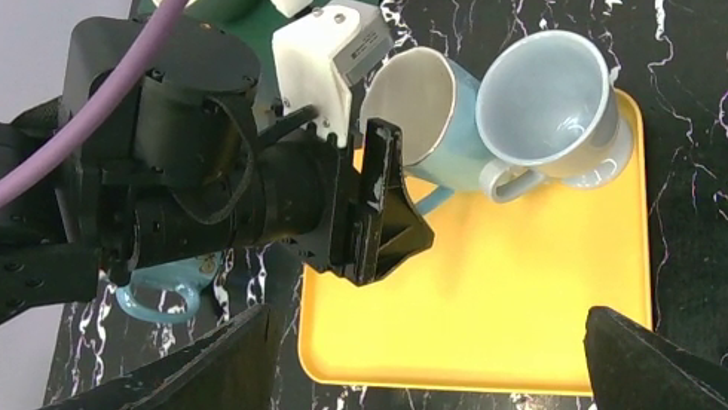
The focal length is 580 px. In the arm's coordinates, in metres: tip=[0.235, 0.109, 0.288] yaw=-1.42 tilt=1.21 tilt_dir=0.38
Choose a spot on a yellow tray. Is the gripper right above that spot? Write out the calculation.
Yellow tray: at (482, 312)
Where the gripper would land: (660, 371)
Gap right in the picture ≈ -0.125 m
Gap up in the picture ≈ 0.049 m
Picture right, in the arm's axes = (cos(yaw), sin(yaw)) = (cos(-1.42), sin(-1.42)) = (0.150, -0.989)
Picture up, in the arm's axes = (-sin(yaw), cos(yaw)) = (0.989, 0.150)
Move = gap right × picture right + gap up × picture up = -0.125 × (0.150, -0.989) + 0.049 × (0.989, 0.150) = (0.030, 0.131) m
Goal = tip + move = (0.235, 0.109) + (0.030, 0.131) = (0.265, 0.240) m
Distance to move = √(0.030² + 0.131²) = 0.134 m
Lined up (within 0.02 m)? 0.134 ≥ 0.02, so no
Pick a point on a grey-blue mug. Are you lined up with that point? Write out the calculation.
Grey-blue mug: at (422, 92)
Where the gripper would land: (660, 371)
Gap right in the picture ≈ -0.109 m
Gap up in the picture ≈ 0.180 m
Picture right, in the arm's axes = (cos(yaw), sin(yaw)) = (cos(-1.42), sin(-1.42)) = (0.150, -0.989)
Picture up, in the arm's axes = (-sin(yaw), cos(yaw)) = (0.989, 0.150)
Move = gap right × picture right + gap up × picture up = -0.109 × (0.150, -0.989) + 0.180 × (0.989, 0.150) = (0.162, 0.135) m
Goal = tip + move = (0.235, 0.109) + (0.162, 0.135) = (0.397, 0.244) m
Distance to move = √(0.162² + 0.135²) = 0.211 m
Lined up (within 0.02 m)? 0.211 ≥ 0.02, so no
